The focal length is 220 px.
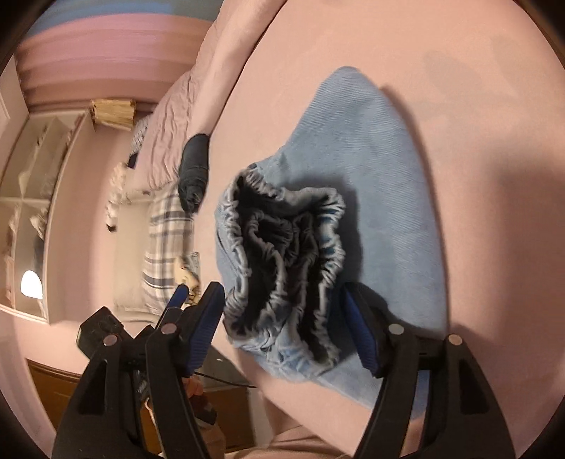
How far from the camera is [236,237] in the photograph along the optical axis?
0.10m

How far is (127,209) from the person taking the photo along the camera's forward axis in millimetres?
1044

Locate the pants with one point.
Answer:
(371, 169)

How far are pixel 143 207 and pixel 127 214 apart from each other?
12.7cm

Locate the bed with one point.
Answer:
(476,88)

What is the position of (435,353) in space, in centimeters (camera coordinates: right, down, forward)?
(5.8, 4.7, 5.8)

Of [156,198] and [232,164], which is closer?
[232,164]

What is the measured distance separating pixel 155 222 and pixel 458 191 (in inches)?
37.07

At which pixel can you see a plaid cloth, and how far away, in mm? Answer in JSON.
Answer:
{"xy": [165, 240], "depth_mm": 722}

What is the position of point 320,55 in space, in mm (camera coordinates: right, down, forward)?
(42, -199, 184)

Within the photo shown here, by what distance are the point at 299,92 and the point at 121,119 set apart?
5.149 feet

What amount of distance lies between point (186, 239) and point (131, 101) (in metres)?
1.11

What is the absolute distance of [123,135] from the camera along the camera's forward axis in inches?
46.84

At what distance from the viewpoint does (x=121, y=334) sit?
0.15m

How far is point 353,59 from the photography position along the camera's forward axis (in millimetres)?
145

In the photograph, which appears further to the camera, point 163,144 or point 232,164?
point 163,144

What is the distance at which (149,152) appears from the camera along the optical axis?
847mm

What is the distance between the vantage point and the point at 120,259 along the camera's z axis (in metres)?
0.97

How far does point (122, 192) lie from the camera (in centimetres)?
107.8

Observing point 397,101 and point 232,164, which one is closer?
point 397,101
